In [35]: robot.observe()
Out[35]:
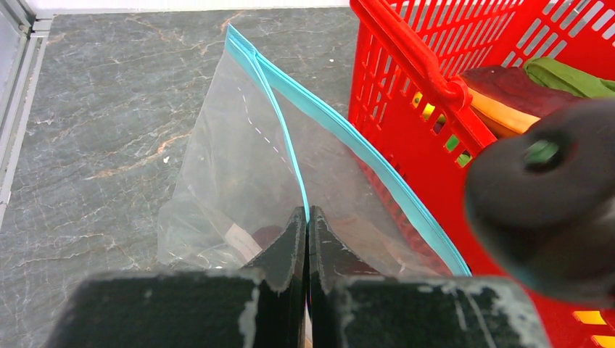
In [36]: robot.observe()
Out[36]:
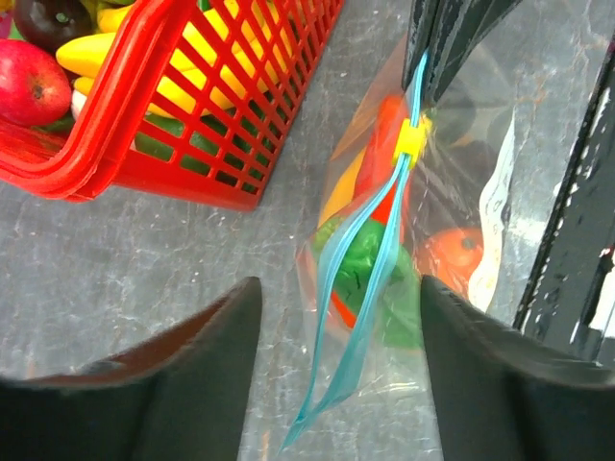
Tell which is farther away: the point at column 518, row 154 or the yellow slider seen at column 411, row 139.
point at column 518, row 154
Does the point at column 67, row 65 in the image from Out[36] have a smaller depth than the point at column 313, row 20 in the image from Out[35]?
yes
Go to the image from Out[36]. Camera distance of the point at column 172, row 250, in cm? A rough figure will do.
43
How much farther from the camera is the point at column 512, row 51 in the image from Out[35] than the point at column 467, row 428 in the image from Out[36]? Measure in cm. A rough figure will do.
37
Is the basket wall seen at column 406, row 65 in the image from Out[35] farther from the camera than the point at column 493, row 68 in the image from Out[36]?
no
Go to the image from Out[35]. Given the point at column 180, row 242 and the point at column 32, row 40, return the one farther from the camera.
point at column 32, row 40
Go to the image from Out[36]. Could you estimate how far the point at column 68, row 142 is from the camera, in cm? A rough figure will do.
18
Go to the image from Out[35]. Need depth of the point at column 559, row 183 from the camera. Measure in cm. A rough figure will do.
9
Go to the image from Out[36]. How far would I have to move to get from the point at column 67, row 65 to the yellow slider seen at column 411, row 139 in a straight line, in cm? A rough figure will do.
29
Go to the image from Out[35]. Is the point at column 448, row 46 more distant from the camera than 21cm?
yes
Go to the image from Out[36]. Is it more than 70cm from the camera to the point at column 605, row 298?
no
